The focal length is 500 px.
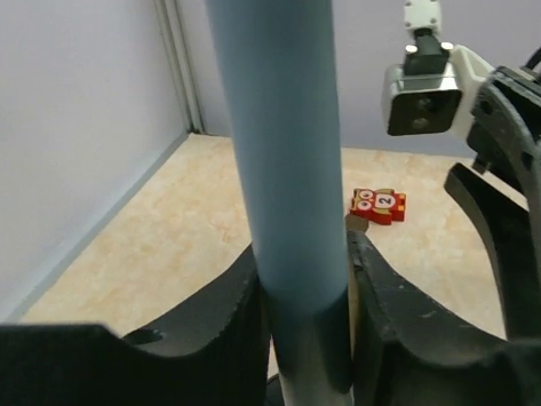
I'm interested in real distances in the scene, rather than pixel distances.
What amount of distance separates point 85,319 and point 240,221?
22.0cm

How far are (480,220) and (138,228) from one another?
0.514 meters

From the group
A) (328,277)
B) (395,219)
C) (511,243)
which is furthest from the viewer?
(395,219)

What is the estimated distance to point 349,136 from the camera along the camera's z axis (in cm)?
83.9

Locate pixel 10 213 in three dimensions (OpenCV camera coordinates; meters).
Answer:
(-0.297, 0.011, 0.591)

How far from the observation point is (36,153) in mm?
613

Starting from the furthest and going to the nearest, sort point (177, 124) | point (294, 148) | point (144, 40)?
point (177, 124) > point (144, 40) > point (294, 148)

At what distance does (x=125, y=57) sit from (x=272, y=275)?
715mm

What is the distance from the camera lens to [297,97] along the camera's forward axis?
0.074m

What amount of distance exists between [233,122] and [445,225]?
0.577 meters

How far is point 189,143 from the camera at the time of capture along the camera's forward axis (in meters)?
0.851

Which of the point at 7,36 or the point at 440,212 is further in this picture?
the point at 440,212

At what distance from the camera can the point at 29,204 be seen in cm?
61.2

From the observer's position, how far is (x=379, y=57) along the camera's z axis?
0.742m

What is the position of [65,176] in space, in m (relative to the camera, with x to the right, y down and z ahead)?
(-0.264, -0.035, 0.661)

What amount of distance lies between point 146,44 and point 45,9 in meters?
0.201

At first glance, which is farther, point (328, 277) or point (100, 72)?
point (100, 72)

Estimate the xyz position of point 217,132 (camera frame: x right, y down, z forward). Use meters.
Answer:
(-0.097, -0.135, 0.939)

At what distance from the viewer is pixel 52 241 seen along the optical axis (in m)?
0.651

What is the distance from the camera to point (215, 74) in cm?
86.9

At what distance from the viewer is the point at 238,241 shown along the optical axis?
0.637 meters

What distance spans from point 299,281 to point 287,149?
1.21 inches

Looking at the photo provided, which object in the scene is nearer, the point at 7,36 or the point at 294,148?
the point at 294,148
